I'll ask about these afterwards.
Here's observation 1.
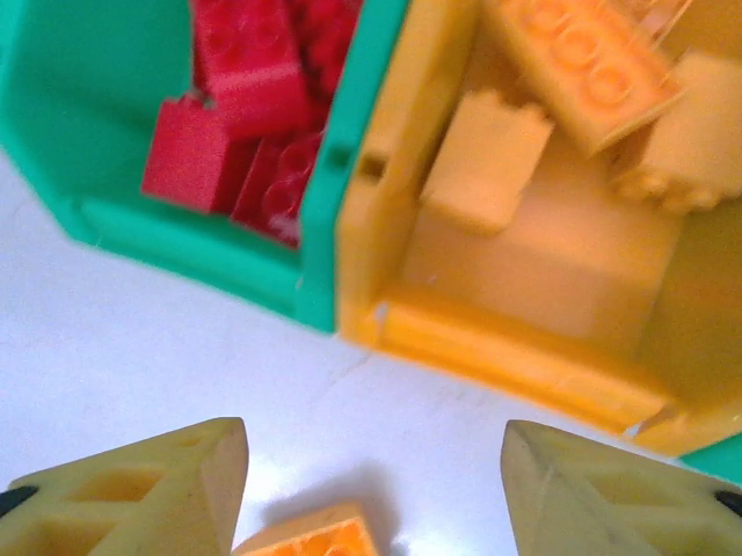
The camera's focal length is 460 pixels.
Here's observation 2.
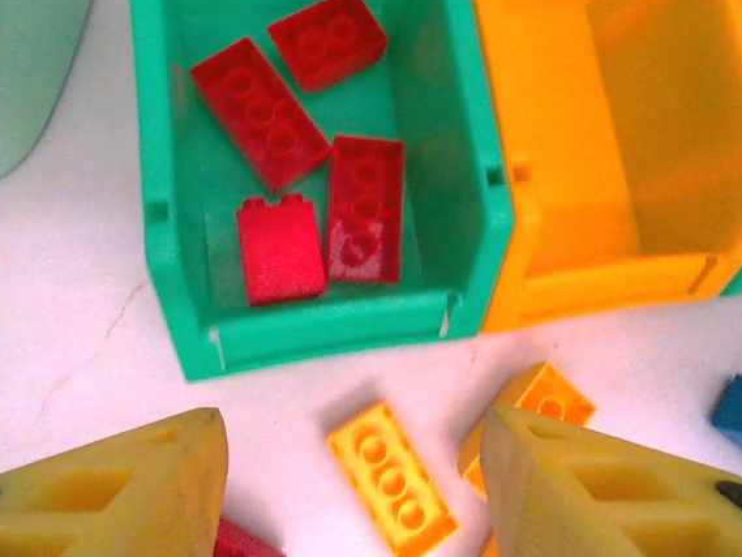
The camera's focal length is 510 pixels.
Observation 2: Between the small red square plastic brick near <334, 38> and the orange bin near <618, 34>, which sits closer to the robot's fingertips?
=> the small red square plastic brick
